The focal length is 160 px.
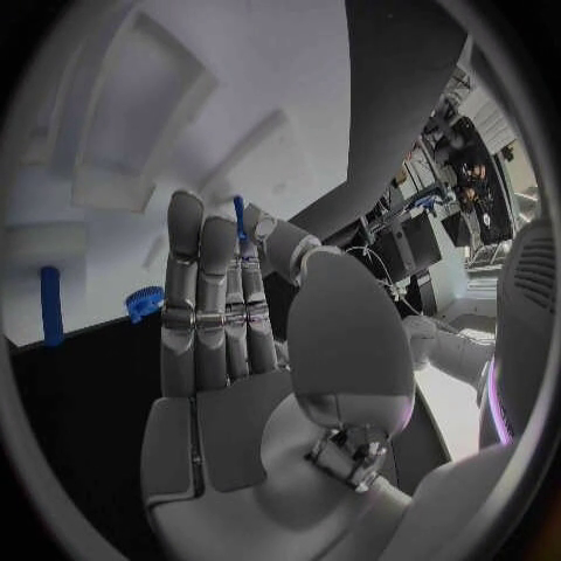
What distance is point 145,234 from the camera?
0.100 m

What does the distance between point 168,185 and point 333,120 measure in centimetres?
12.4

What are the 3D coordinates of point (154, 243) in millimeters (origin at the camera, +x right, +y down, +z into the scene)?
(-110, -26, 116)

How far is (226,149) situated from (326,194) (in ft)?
0.630

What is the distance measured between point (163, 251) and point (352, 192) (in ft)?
1.031

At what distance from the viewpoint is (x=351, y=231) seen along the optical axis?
124.6 cm

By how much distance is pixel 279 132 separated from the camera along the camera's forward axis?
0.086 metres

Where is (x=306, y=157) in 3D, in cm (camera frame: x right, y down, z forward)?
(2.7, -8.7, 12.1)

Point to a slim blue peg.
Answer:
[240,217]

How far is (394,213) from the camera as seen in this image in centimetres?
82.6

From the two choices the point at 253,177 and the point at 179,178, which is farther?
the point at 253,177

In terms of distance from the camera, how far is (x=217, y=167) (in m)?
0.089

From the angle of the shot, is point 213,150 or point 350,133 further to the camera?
point 350,133

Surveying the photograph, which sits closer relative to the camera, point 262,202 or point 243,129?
point 243,129

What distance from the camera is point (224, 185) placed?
10.3 cm

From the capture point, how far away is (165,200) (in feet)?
0.286

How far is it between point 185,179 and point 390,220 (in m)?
1.169

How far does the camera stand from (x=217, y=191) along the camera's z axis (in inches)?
4.11
